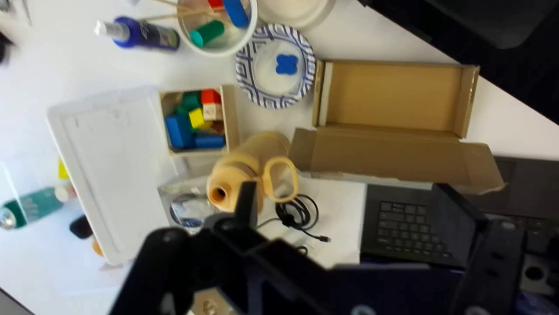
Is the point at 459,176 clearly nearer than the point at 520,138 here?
Yes

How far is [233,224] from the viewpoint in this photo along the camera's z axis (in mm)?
116

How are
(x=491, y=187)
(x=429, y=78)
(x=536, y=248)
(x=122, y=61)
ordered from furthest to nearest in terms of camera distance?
(x=122, y=61), (x=429, y=78), (x=491, y=187), (x=536, y=248)

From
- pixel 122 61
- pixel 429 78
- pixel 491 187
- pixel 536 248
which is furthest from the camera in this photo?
pixel 122 61

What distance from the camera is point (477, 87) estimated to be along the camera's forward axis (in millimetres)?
557

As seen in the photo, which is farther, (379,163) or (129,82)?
(129,82)

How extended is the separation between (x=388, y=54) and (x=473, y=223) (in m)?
0.497

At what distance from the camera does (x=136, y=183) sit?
0.656 meters

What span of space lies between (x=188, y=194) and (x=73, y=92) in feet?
1.099

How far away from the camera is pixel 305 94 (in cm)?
59.1

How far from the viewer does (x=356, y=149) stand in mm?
526

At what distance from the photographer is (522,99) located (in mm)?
560

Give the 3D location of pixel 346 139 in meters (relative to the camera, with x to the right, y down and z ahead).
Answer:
(0.111, -0.033, 0.552)

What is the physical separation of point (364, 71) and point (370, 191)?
229 millimetres

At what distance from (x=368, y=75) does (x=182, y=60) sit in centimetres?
35.1

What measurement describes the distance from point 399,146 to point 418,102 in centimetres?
9.3

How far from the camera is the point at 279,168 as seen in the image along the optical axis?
17.45 inches

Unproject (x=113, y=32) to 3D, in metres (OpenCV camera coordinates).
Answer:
(-0.243, -0.183, 0.464)

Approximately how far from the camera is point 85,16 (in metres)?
0.632

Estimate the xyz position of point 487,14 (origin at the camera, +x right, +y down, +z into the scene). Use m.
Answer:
(0.272, -0.191, 0.425)

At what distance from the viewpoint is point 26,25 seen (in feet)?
2.161

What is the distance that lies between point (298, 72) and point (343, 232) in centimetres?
33.6

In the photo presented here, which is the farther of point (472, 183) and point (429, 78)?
point (429, 78)
